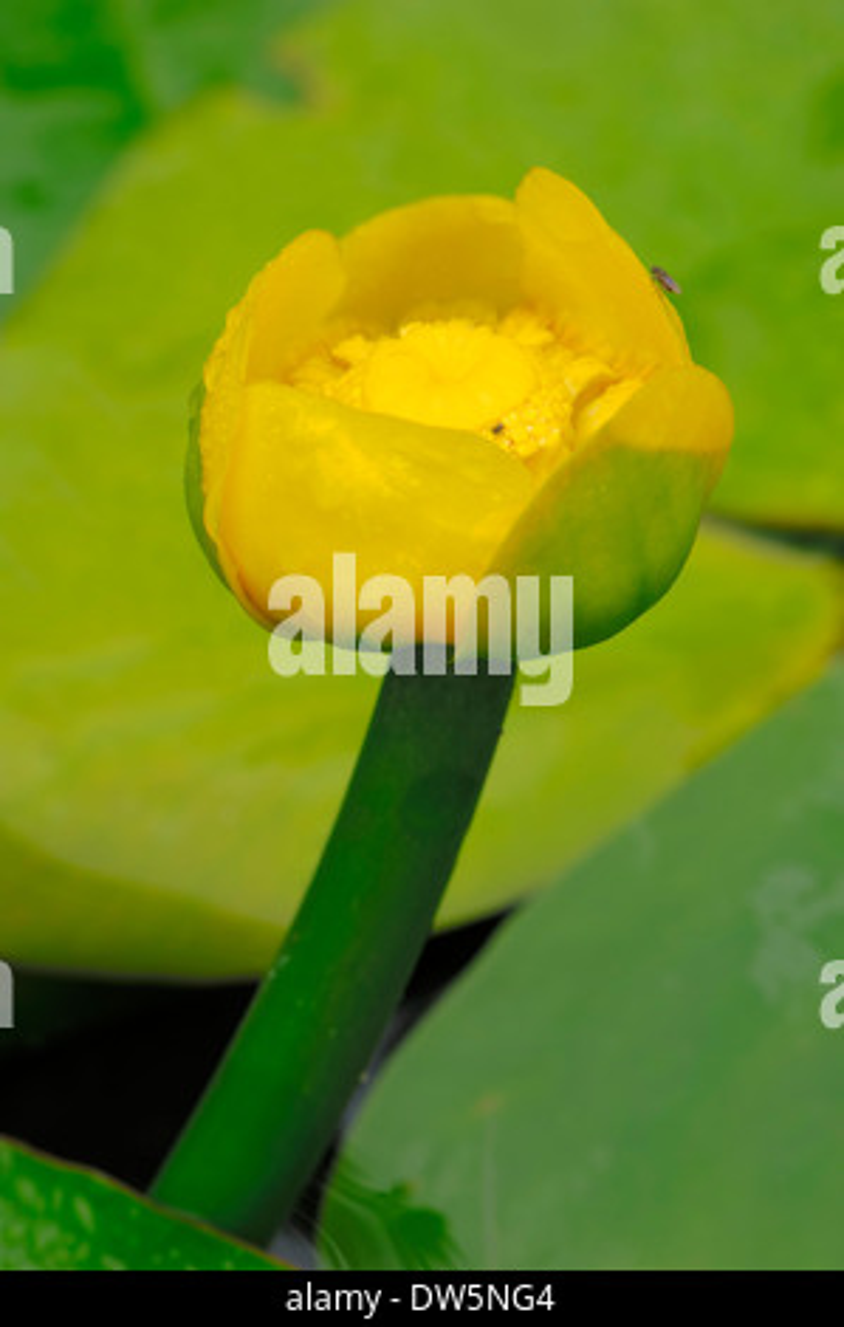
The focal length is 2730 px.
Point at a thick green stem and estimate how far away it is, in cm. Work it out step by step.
Position in the image: (340, 955)
Endpoints: (221, 1226), (469, 679)
Span in the image = √((469 - 221)² + (1226 - 679)²) = 601 px
True span ≈ 5.2 cm
Distance = focal length × true span / span in the image = 2730 × 5.2 / 601 = 23.6 cm
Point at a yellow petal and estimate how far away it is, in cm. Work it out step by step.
Position in the image: (357, 495)
Endpoints: (227, 492), (529, 498)
Span in the image = √((529 - 227)² + (498 - 492)²) = 302 px
True span ≈ 2.3 cm
Distance = focal length × true span / span in the image = 2730 × 2.3 / 302 = 20.8 cm
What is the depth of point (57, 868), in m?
0.287
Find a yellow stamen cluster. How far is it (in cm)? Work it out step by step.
Position in the image: (472, 379)
Endpoints: (303, 359), (625, 399)
Span in the image = √((625 - 303)² + (399 - 359)²) = 324 px
True span ≈ 2.6 cm
Distance = focal length × true span / span in the image = 2730 × 2.6 / 324 = 21.9 cm
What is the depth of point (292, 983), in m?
0.240
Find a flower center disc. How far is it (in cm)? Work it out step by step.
Position in the image: (447, 374)
Endpoints: (365, 376), (534, 374)
Span in the image = √((534 - 365)² + (376 - 374)²) = 169 px
True span ≈ 1.3 cm
Distance = focal length × true span / span in the image = 2730 × 1.3 / 169 = 21.0 cm
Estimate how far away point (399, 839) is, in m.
0.229
